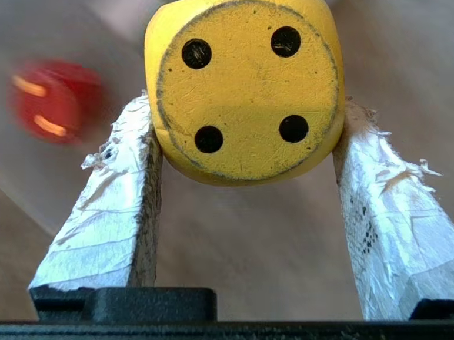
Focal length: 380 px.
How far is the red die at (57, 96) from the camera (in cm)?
28.8
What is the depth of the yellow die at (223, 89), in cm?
10.5
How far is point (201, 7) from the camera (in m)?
0.10
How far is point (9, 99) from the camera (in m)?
0.33
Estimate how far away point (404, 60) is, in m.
0.28
